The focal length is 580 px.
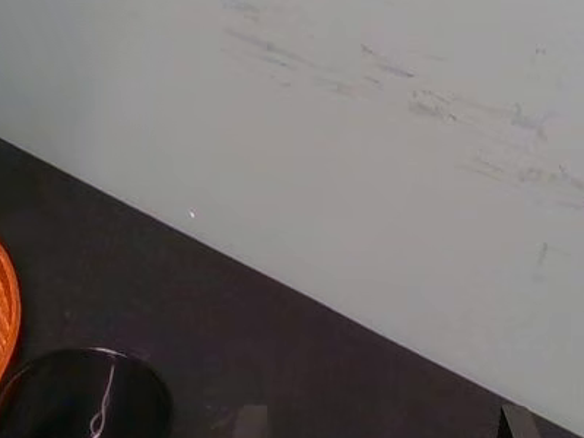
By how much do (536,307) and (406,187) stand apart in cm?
12.4

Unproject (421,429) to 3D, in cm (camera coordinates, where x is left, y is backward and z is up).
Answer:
(-8.0, -34.5, -13.2)

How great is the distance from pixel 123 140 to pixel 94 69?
0.191 ft

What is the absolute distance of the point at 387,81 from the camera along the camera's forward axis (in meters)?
0.383

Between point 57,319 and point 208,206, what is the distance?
156mm

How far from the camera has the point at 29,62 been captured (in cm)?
50.2

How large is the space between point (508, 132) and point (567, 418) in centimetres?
21.4

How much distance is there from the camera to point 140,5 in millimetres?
445

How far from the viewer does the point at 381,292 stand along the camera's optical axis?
16.81 inches

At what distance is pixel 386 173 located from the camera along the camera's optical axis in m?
0.401

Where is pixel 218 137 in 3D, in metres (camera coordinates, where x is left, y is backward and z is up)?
(0.054, -0.448, 0.061)

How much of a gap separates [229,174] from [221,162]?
0.011 meters

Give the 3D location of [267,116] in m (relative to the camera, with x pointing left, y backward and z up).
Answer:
(0.016, -0.426, 0.074)

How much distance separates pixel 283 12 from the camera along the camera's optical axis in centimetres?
40.0

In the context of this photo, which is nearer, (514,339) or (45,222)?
(514,339)

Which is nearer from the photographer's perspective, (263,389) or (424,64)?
(263,389)

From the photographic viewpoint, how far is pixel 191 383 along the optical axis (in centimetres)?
33.1

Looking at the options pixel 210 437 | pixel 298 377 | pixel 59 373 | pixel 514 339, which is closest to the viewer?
pixel 59 373

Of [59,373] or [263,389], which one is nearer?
[59,373]

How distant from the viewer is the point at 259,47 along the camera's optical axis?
41.5 centimetres

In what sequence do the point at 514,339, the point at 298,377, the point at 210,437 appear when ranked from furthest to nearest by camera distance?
the point at 514,339 → the point at 298,377 → the point at 210,437

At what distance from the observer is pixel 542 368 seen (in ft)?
1.282

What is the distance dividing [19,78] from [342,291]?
0.321m
